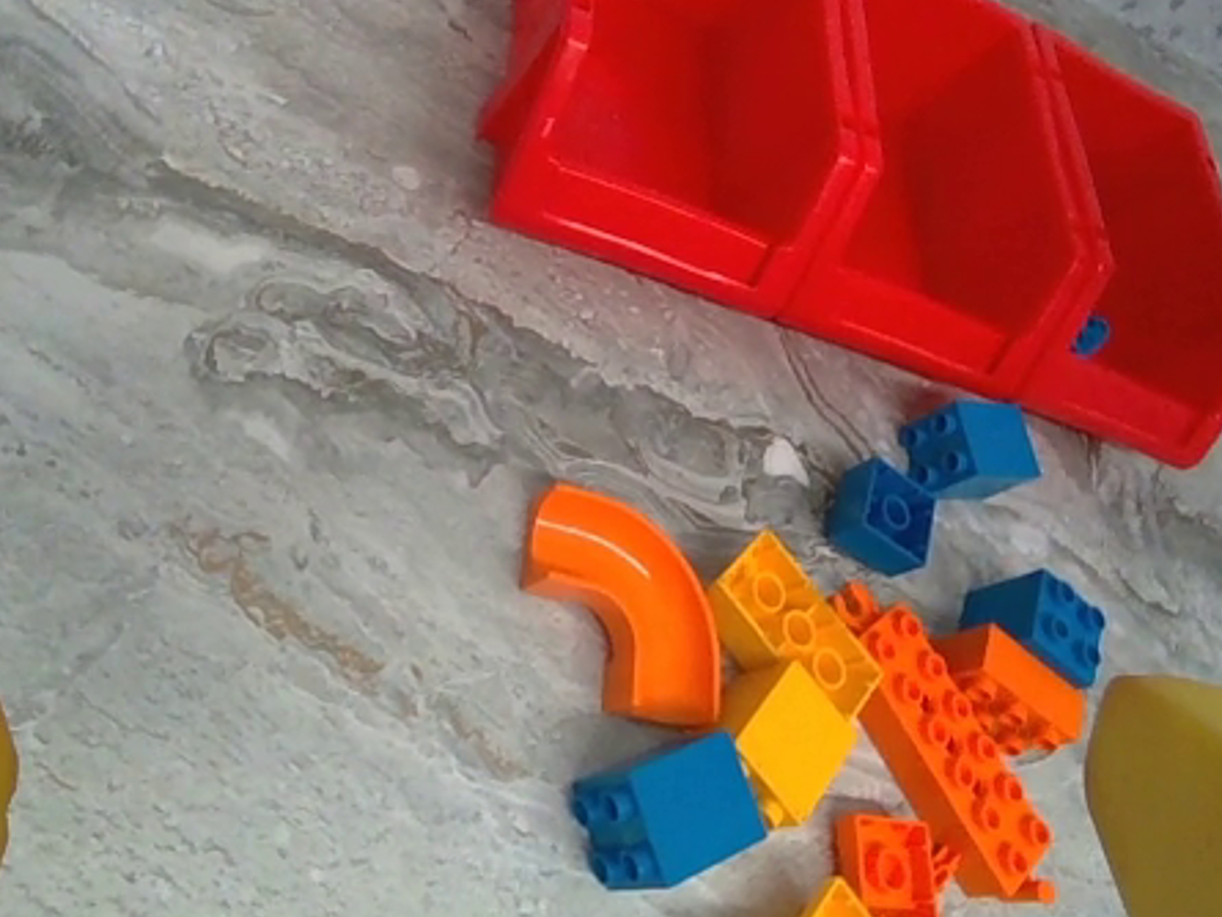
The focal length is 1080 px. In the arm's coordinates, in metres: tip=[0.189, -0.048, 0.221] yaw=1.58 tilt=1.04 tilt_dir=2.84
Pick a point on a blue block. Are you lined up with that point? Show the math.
Blue block: at (665, 816)
Spot straight below the gripper: (133, 873)
Gap right in the picture ≈ 0.133 m
Gap up in the picture ≈ 0.017 m
Picture right, in the arm's axes = (cos(yaw), sin(yaw)) = (cos(1.58), sin(1.58)) = (-0.009, 1.000)
Picture up, in the arm's axes = (-sin(yaw), cos(yaw)) = (-1.000, -0.009)
Move = gap right × picture right + gap up × picture up = 0.133 × (-0.009, 1.000) + 0.017 × (-1.000, -0.009) = (-0.018, 0.133) m
New position = tip + move = (0.189, -0.048) + (-0.018, 0.133) = (0.171, 0.085) m
Length of the move = √((-0.018)² + 0.133²) = 0.134 m
Lined up (within 0.02 m)? 0.134 ≥ 0.02, so no
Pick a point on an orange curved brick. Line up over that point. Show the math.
Orange curved brick: at (600, 555)
Spot straight below the gripper: (133, 873)
Gap right in the picture ≈ 0.123 m
Gap up in the picture ≈ 0.094 m
Picture right, in the arm's axes = (cos(yaw), sin(yaw)) = (cos(1.58), sin(1.58)) = (-0.009, 1.000)
Picture up, in the arm's axes = (-sin(yaw), cos(yaw)) = (-1.000, -0.009)
Move = gap right × picture right + gap up × picture up = 0.123 × (-0.009, 1.000) + 0.094 × (-1.000, -0.009) = (-0.095, 0.122) m
New position = tip + move = (0.189, -0.048) + (-0.095, 0.122) = (0.094, 0.074) m
Length of the move = √((-0.095)² + 0.122²) = 0.155 m
Lined up before the move (within 0.02 m)? 0.155 ≥ 0.02, so no
